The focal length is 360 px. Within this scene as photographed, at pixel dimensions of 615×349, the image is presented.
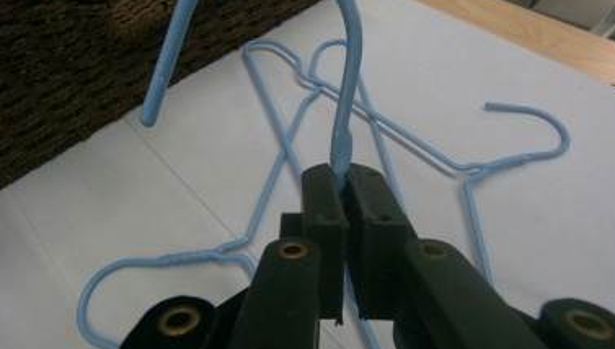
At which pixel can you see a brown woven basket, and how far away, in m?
[43, 80], 0.234 m

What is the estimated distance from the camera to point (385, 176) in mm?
246

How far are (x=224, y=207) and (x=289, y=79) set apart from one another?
0.13 metres

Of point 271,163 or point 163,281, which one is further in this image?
point 271,163

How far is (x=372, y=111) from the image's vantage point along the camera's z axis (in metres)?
0.27

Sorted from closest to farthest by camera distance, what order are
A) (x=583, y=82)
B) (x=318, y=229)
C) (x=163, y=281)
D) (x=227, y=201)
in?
(x=318, y=229) < (x=163, y=281) < (x=227, y=201) < (x=583, y=82)

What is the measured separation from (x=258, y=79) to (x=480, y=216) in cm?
20.0

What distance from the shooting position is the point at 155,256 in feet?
0.71

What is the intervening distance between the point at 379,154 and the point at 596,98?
0.600 ft

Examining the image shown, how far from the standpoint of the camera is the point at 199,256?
0.21 metres

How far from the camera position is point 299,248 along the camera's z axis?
0.236 feet

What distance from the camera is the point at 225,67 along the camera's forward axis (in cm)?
31.7

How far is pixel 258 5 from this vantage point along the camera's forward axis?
0.32 m

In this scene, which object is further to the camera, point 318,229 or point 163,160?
point 163,160

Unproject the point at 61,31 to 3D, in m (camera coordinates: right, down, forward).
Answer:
(-0.153, -0.089, 0.218)

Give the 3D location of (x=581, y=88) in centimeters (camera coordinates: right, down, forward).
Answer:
(22.1, -6.9, 28.6)

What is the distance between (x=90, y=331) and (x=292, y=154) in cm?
16.2

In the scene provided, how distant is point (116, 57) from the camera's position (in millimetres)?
261
